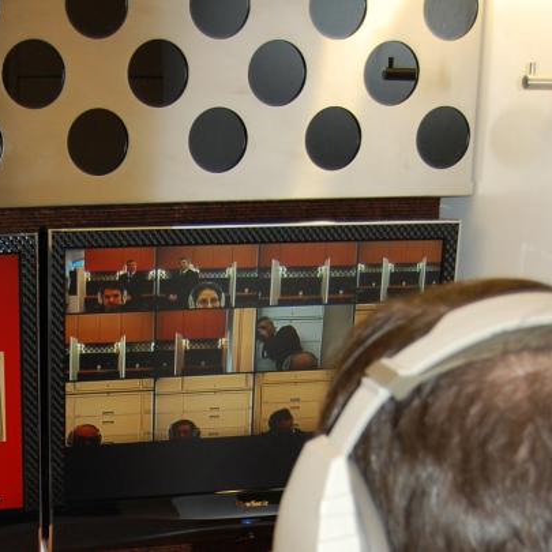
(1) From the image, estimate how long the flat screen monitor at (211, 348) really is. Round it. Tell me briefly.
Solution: About 0.5 m.
